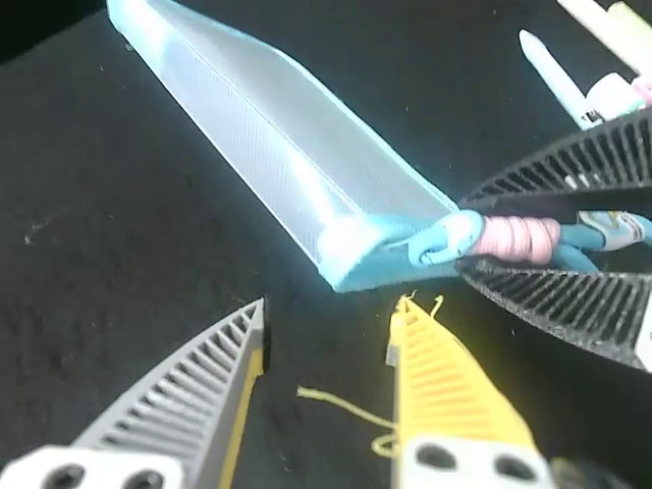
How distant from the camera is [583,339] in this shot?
124mm

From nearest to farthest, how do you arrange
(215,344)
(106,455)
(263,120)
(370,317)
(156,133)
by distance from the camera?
1. (106,455)
2. (215,344)
3. (263,120)
4. (370,317)
5. (156,133)

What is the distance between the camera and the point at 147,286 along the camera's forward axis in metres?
0.317

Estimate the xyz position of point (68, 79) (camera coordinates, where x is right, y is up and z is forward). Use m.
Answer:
(-0.230, 0.148, 0.435)

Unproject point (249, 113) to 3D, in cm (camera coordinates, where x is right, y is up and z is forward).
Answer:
(-2.8, 5.3, 19.8)

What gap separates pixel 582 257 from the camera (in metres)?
0.166

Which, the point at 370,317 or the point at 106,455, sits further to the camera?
the point at 370,317

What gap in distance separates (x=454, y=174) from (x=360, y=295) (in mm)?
97

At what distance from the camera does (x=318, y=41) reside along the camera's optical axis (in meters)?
0.367

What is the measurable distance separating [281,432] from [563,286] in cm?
17.8

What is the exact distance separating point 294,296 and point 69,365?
159 millimetres

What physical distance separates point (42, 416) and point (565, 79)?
15.70 inches

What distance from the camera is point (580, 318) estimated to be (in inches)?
5.00

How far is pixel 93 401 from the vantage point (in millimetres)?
294

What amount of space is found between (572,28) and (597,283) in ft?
0.845

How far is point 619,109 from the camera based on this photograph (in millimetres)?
277

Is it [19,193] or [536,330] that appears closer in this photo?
[536,330]

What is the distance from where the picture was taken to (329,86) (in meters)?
0.345

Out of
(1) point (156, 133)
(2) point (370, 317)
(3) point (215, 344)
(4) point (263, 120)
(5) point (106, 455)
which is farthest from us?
(1) point (156, 133)

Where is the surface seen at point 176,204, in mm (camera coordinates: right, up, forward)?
(-101, 25, 340)

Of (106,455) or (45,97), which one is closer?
(106,455)

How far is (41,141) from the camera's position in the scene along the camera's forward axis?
16.13 inches

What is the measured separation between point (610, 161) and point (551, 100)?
18.3cm
